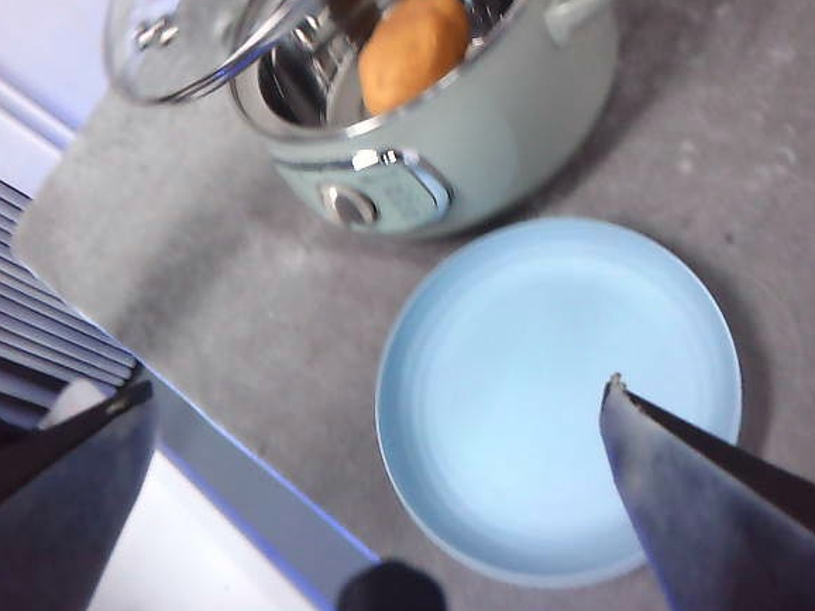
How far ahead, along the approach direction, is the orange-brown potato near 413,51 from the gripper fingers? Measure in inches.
Roughly 12.4 inches ahead of the tips.
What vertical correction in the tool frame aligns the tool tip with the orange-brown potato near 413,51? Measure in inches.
Go 2.3 inches up.
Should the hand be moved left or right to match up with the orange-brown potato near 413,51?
Easy: right.
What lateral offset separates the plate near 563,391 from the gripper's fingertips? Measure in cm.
Best guess: 10.3 centimeters right.
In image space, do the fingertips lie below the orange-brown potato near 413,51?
Yes.
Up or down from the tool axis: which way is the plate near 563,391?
Move the gripper down.
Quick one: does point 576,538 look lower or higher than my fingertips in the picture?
In the picture, point 576,538 appears lower than the fingertips.
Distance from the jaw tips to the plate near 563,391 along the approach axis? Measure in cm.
About 19.6 centimeters.
